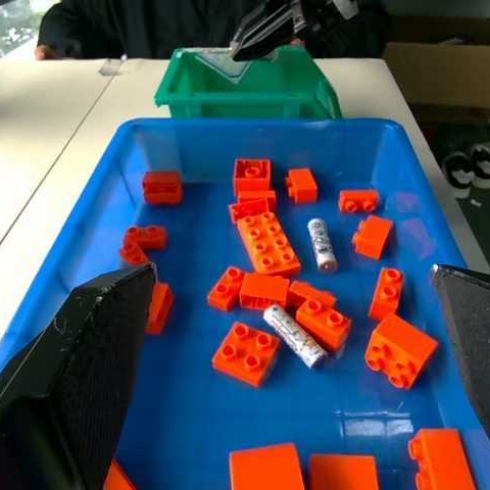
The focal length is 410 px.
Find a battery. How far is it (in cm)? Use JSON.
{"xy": [302, 344], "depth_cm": 22.7}
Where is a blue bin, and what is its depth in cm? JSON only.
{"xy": [191, 413], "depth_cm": 21.1}
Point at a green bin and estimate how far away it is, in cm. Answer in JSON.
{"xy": [204, 84], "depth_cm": 42.4}
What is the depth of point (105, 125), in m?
0.46
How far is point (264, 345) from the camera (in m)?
0.23
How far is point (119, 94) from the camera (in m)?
0.52
